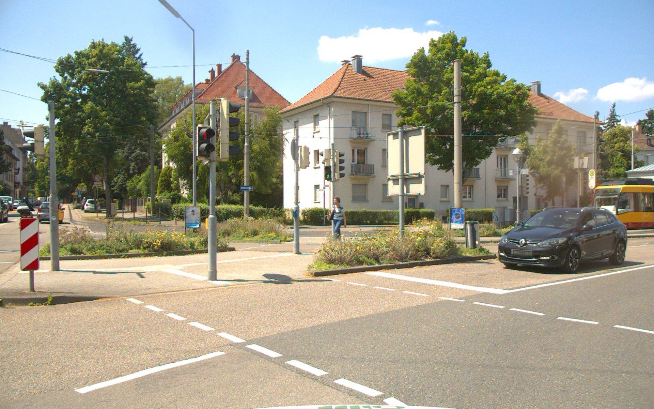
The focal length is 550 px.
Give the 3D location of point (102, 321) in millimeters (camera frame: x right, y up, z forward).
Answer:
(-2850, -1417, 6820)

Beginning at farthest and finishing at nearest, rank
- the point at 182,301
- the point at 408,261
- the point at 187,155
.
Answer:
1. the point at 187,155
2. the point at 408,261
3. the point at 182,301

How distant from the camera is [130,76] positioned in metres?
41.6

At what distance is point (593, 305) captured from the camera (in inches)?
328

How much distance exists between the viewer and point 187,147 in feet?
148

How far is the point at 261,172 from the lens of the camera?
130 ft

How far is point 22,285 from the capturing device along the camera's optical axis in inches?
348

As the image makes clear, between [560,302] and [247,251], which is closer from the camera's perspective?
[560,302]

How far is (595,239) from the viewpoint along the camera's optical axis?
1375 centimetres

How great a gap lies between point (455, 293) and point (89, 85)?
42876 millimetres

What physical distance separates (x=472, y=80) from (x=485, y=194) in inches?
838

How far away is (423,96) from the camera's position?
3568cm

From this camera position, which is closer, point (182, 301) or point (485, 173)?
point (182, 301)

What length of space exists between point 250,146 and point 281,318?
33.8 m

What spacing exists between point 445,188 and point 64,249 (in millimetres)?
41261

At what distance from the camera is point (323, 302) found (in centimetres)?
837

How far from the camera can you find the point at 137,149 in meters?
70.5

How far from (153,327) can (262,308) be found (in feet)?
5.61

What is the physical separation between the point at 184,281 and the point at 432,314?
16.6ft

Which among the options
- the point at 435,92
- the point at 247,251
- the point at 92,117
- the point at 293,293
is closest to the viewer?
the point at 293,293

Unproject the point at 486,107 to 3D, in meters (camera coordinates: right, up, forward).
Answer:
(9.56, 5.53, 34.16)

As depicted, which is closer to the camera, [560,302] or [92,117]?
[560,302]

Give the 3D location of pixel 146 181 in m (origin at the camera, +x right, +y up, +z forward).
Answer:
(-20.12, 2.06, 59.55)
